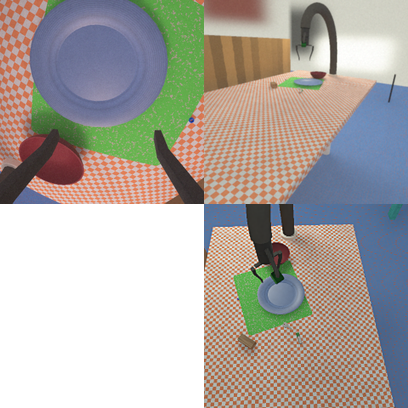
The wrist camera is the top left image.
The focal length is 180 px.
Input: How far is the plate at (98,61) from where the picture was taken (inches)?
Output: 10.6 inches
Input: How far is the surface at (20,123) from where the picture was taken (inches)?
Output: 14.2 inches
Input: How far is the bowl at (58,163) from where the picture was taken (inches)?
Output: 15.4 inches
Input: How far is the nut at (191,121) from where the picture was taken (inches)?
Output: 11.8 inches
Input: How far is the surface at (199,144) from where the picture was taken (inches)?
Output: 12.9 inches
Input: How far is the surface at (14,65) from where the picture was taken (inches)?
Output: 11.7 inches
